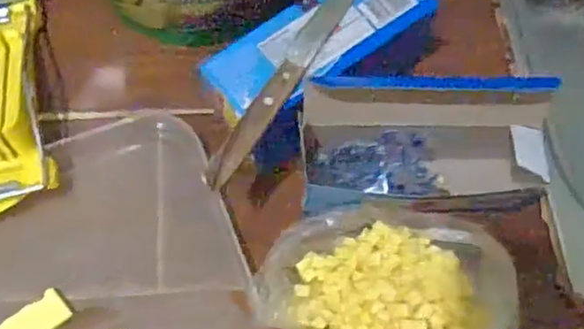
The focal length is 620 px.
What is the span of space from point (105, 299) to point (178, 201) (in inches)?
3.68

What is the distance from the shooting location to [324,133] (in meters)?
0.474

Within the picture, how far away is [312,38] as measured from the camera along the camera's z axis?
0.459 meters

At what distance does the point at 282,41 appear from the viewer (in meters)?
0.457

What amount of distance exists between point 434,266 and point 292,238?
104mm

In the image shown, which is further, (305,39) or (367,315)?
(305,39)

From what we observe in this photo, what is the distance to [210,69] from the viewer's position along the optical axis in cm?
45.3

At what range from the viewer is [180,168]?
50.4 centimetres

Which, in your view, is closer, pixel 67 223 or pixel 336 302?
pixel 336 302

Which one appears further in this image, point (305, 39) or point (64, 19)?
point (64, 19)

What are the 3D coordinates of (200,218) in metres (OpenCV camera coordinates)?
(-0.073, 0.042, 0.494)

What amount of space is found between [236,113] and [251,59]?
0.045 m

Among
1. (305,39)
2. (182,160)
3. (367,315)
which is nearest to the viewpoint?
(367,315)

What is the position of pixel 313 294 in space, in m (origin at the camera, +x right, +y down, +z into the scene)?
(0.015, 0.091, 0.437)

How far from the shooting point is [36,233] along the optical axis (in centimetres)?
49.3

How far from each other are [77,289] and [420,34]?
328 mm

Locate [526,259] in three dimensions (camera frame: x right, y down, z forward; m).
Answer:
(0.182, 0.073, 0.488)

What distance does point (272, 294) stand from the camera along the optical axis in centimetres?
43.5

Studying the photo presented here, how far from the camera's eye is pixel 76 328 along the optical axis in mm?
465

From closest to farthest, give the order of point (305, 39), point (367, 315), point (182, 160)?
1. point (367, 315)
2. point (305, 39)
3. point (182, 160)

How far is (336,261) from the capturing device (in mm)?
453

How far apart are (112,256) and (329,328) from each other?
190mm

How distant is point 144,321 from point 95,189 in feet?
0.376
